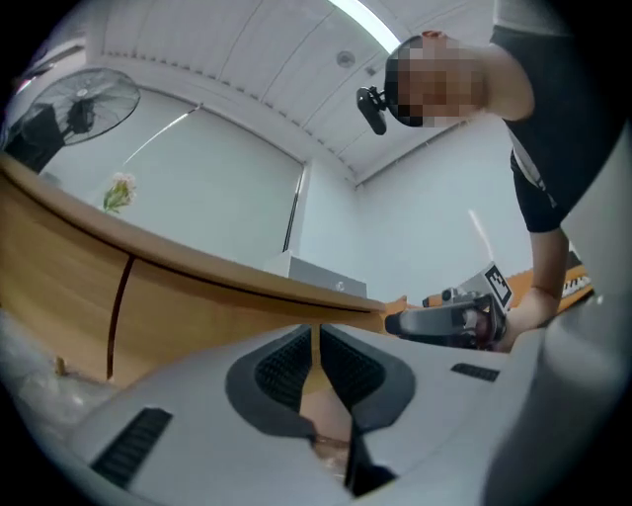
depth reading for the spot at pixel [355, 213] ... 216 cm
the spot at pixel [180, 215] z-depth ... 86 cm
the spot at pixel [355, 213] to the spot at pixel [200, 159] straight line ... 201 cm
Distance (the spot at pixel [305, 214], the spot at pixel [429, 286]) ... 144 cm
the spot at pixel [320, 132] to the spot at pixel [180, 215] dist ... 207 cm
